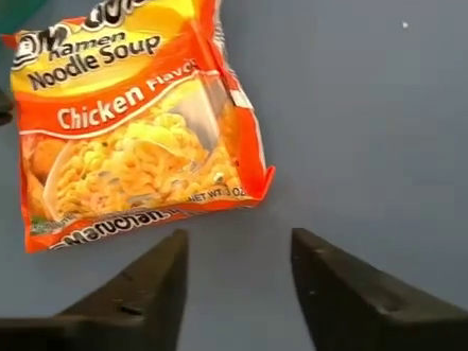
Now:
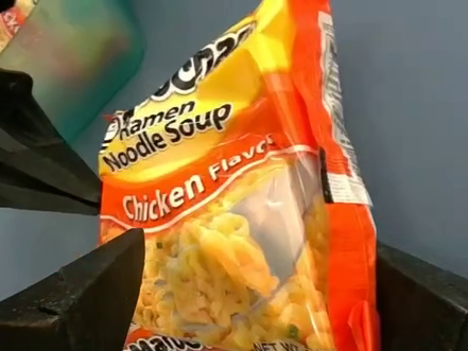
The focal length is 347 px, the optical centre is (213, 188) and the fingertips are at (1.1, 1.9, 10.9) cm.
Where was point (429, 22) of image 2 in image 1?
out of view
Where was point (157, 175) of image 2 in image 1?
[95, 89]
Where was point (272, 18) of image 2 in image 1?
out of view
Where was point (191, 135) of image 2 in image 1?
[125, 58]
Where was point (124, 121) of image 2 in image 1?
[46, 42]
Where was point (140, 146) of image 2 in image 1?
[70, 67]
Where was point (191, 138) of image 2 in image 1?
[125, 60]
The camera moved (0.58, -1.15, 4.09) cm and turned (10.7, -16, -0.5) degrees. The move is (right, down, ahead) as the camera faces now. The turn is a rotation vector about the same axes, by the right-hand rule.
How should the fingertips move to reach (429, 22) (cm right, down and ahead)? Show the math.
Same point in image 1: out of view, so can't triangulate
Depth by eye ≈ 12.2 cm
Right of the camera = (x - centre x) · depth / focal length = (429 - 213) · 12.2 / 347 = 7.6 cm
Down from the camera = (y - centre y) · depth / focal length = (22 - 188) · 12.2 / 347 = -5.8 cm
From the fingertips = (right, down, depth) - fingertips = (7.6, -5.8, 12.2) - (1.1, 1.9, 10.9) = (6.5, -7.7, 1.3) cm
If I closed now, would that point be between the fingertips? no
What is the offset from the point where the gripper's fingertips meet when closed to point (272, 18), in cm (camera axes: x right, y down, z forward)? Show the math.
Same point in image 1: out of view, so can't triangulate
Depth by eye ≈ 9.6 cm
Right of the camera = (x - centre x) · depth / focal length = (272 - 213) · 9.6 / 347 = 1.6 cm
Down from the camera = (y - centre y) · depth / focal length = (18 - 188) · 9.6 / 347 = -4.7 cm
From the fingertips = (right, down, depth) - fingertips = (1.6, -4.7, 9.6) - (1.1, 1.9, 10.9) = (0.5, -6.6, -1.3) cm
If I closed now, would that point be between the fingertips? no
